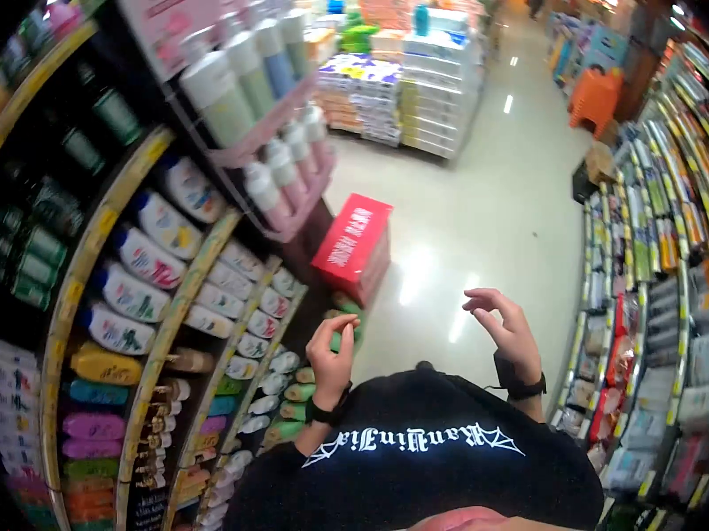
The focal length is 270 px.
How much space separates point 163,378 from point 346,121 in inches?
73.24

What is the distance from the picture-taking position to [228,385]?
0.892 m

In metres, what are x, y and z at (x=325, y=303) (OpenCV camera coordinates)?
(-0.137, 0.176, 1.264)

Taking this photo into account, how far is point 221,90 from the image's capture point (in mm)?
328

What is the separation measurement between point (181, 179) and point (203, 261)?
20.3 cm

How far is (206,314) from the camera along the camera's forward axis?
0.648 metres

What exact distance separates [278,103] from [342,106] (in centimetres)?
141.2

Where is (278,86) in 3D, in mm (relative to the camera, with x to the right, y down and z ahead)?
(-154, -356, 440)

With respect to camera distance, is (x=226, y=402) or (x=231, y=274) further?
(x=226, y=402)

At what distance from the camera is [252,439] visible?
1.178m

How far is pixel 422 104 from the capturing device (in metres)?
1.432

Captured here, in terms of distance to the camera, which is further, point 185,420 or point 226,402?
point 226,402

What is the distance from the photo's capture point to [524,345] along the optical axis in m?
0.300

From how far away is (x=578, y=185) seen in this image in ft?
4.836

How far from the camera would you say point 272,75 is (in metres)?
0.416

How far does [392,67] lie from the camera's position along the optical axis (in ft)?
4.530

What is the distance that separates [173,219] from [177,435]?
2.392 ft

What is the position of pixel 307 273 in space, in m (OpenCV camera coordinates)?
(-0.197, 0.032, 1.127)

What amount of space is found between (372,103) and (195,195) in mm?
1457

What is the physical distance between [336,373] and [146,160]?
17.69 inches
